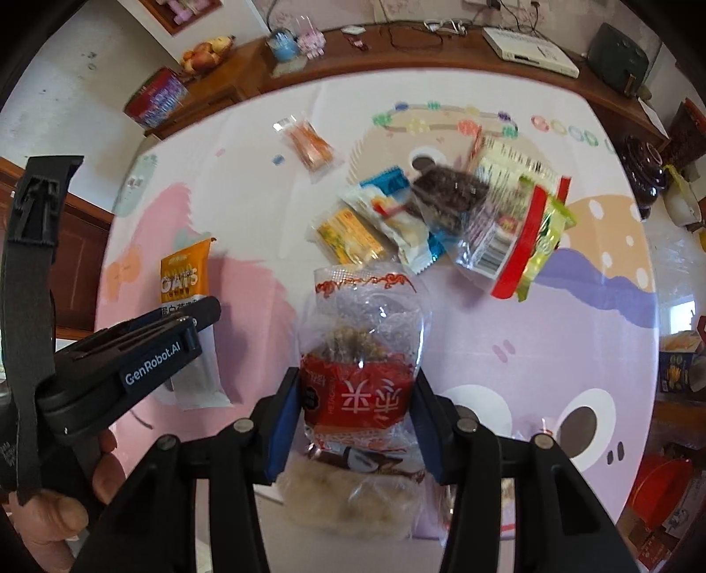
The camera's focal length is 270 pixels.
1. Work out how far the cartoon-print cloth at (572, 353) is from the red label at (371, 395). In cm, please. Answer in JSON.
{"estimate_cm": 14.6}
2. Roughly how long would you say the red label at (371, 395) is in cm? Answer in JSON.
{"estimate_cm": 4.3}
3. What's farther from the viewpoint: the red label at (371, 395) or the cartoon-print cloth at (572, 353)? Answer in JSON.
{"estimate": "cartoon-print cloth"}
